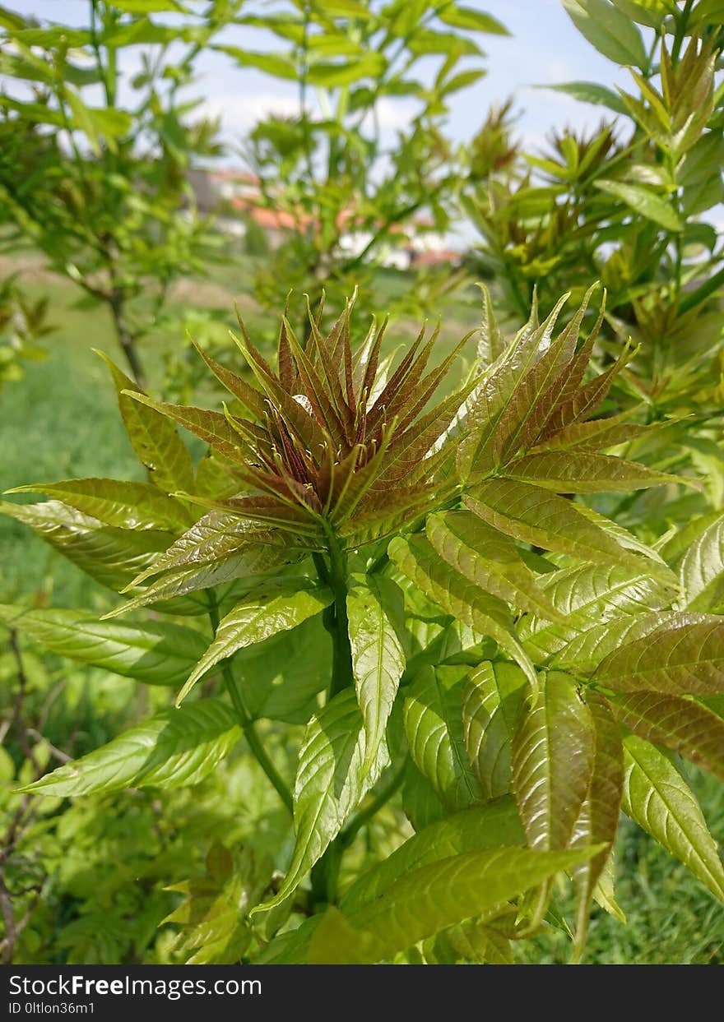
- Which is closest to the camera between the plant branch at (249,726) and the green leaf at (452,894)?
- The green leaf
- What's the spatial distance between the green leaf at (452,894) and point (559,587)?
- 12 centimetres
- Checking: how far is the plant branch at (249,726) from point (76,544)?
- 12 centimetres
- Does point (297,699) fall at a range of less than 80 centimetres from the camera? True or false?
- True
- point (257,813) further from lens than point (76,544)
True or false?
- True
- distance from camera to point (559,587)?
- 37 centimetres
- Kindly provide the distance between point (297,699) and point (257,813).
- 25 centimetres
